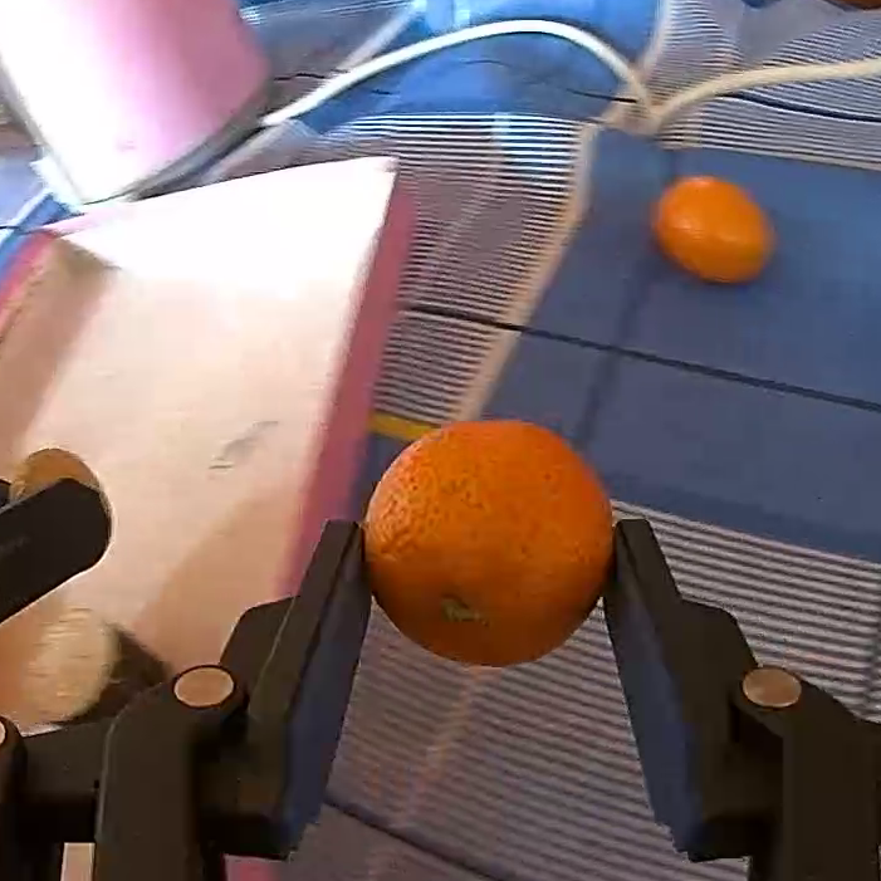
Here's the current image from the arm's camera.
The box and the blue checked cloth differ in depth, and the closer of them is the blue checked cloth.
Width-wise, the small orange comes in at 41 mm.
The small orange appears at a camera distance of 241 mm.
